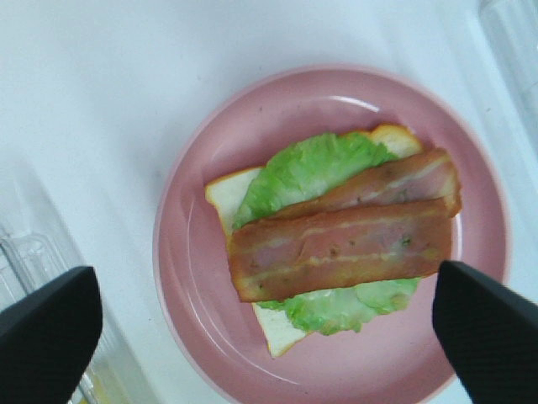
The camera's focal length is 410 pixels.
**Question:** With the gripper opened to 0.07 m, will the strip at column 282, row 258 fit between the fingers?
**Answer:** yes

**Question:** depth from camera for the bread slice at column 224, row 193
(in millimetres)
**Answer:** 238 mm

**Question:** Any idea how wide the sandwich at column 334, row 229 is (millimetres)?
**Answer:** 139 mm

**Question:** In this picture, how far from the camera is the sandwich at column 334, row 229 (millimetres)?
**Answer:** 236 mm

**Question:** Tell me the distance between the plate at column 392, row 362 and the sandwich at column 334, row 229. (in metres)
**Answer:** 0.102 m

